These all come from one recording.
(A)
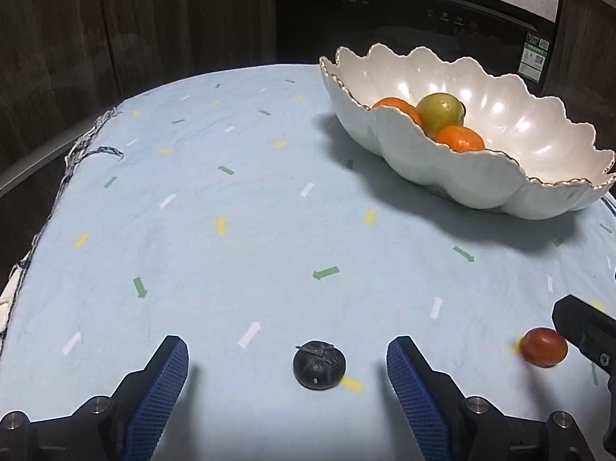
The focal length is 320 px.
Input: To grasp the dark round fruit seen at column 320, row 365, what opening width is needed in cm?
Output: The breadth of the dark round fruit seen at column 320, row 365 is about 2.2 centimetres.
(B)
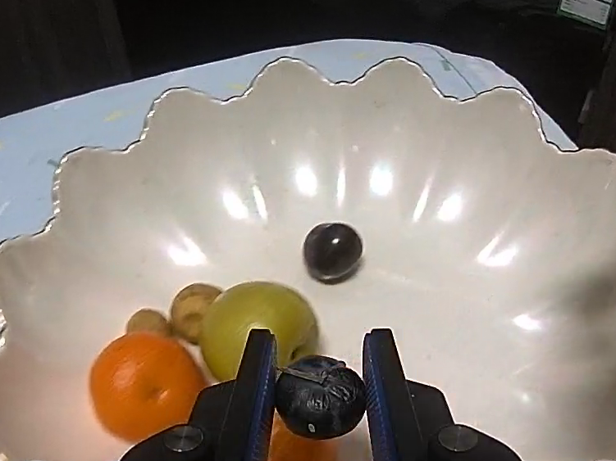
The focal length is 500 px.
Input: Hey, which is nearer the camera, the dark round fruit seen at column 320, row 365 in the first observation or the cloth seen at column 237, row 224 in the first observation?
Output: Comparing how far the dark round fruit seen at column 320, row 365 in the first observation and the cloth seen at column 237, row 224 in the first observation are from the camera, the nearer is the dark round fruit.
